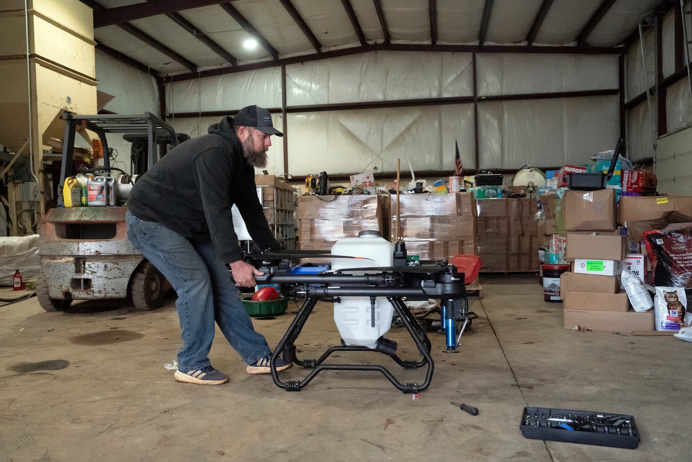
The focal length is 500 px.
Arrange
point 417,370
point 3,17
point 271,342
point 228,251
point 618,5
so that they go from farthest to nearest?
point 618,5
point 3,17
point 271,342
point 417,370
point 228,251

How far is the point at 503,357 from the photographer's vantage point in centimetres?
314

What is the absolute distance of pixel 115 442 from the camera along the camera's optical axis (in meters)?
1.99

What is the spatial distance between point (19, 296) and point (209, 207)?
5.01 m

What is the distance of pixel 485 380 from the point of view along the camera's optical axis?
268cm

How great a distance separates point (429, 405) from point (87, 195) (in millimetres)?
4028

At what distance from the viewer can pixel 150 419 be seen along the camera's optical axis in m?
2.22

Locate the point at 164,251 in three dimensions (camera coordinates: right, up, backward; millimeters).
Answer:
(-972, -109, -2670)

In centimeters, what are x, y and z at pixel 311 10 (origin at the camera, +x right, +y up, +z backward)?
(-68, 427, -970)

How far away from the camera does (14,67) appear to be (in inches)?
267

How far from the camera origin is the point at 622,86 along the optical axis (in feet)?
35.0

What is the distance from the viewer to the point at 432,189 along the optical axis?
6383mm

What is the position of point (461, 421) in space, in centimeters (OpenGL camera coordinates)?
(49, -81, -213)

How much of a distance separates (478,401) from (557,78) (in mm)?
10364

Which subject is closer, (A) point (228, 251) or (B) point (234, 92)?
(A) point (228, 251)

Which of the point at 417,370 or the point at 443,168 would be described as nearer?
the point at 417,370

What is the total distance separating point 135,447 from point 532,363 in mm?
2210

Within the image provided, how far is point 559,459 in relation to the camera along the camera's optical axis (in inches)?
70.4

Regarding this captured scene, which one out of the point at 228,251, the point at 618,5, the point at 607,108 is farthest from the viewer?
the point at 607,108

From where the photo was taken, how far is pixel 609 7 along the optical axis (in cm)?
888

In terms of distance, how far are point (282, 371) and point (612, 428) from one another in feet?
5.61

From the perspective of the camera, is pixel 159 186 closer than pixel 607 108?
Yes

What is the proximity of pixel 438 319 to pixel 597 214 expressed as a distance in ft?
4.91
